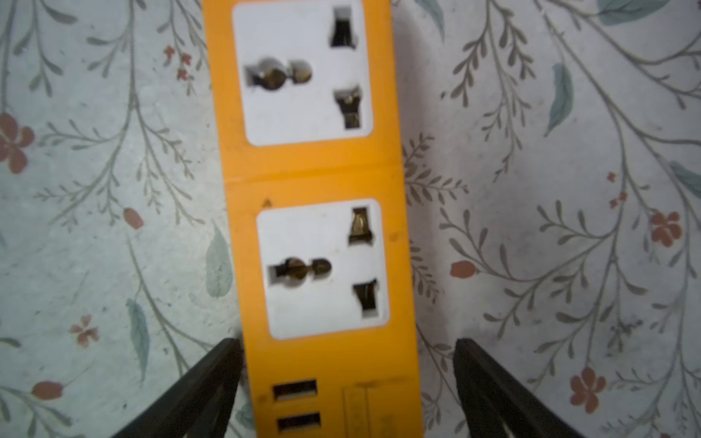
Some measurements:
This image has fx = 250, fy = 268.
To line up with the white plug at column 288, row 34, the gripper should sidestep left.
In image coordinates, the gripper lies on the following side of the power strip: right.
